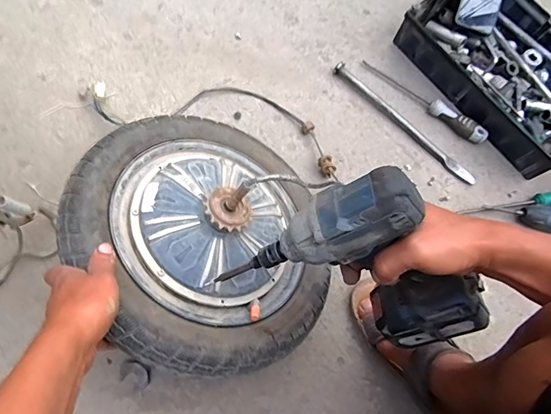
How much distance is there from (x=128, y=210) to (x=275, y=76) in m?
0.408

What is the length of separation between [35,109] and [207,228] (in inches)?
16.37

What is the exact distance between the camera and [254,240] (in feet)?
1.750

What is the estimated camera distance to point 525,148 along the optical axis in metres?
0.712

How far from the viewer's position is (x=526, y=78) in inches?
30.39

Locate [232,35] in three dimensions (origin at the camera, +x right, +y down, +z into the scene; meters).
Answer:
(-0.082, -0.325, 0.769)

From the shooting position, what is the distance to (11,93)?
2.228 ft

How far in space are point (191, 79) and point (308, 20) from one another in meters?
0.263

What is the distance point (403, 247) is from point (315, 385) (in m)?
0.354

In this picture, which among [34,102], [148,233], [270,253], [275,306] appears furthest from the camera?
[34,102]

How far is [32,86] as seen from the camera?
68.8cm

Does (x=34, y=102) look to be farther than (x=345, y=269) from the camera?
Yes

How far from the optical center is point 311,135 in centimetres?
72.2

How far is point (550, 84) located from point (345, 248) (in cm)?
67.9

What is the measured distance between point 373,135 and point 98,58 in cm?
51.8

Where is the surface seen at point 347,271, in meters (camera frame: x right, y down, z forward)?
(0.073, 0.066, 0.419)

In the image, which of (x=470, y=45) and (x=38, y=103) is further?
(x=470, y=45)

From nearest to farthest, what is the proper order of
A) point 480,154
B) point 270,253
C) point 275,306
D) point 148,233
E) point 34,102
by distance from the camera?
point 270,253, point 148,233, point 275,306, point 34,102, point 480,154

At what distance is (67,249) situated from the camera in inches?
16.77

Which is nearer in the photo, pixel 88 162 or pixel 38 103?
pixel 88 162

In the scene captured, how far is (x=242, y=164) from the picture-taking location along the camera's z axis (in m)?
0.625

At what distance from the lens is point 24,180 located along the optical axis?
64.2 cm

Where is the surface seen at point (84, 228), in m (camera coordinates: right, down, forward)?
(-0.211, 0.024, 0.438)
